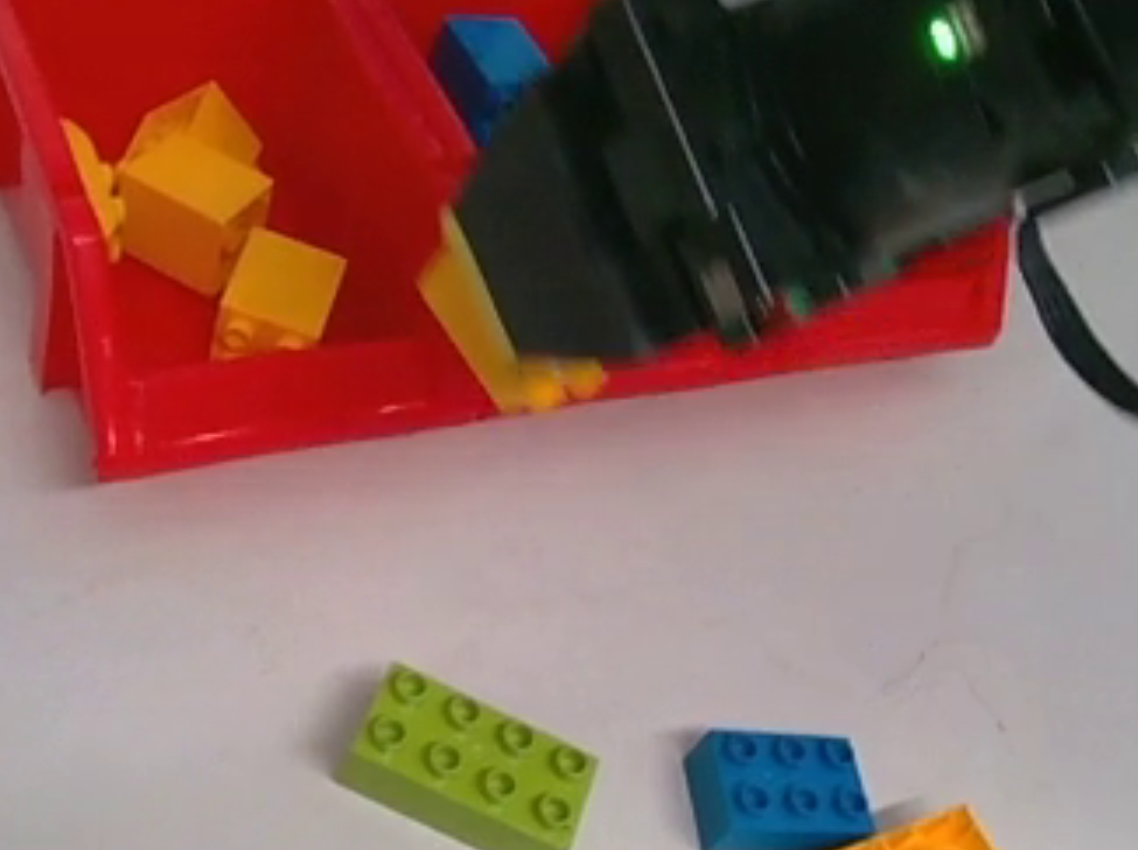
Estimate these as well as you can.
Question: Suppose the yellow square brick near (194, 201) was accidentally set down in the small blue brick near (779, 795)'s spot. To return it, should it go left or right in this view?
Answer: Left

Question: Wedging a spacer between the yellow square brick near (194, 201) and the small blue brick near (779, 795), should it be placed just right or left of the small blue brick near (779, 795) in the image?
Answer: Left

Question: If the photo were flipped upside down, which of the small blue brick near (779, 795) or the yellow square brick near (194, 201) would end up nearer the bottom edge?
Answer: The yellow square brick

